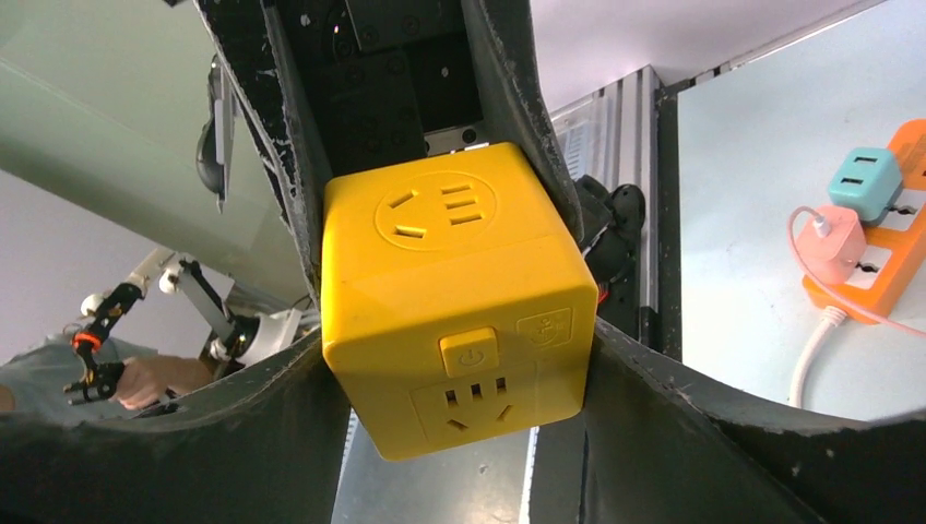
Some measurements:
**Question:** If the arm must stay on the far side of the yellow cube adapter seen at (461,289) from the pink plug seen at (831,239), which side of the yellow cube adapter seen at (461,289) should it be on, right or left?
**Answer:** left

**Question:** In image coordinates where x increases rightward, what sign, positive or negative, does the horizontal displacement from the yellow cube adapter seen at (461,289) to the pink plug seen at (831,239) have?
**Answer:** positive

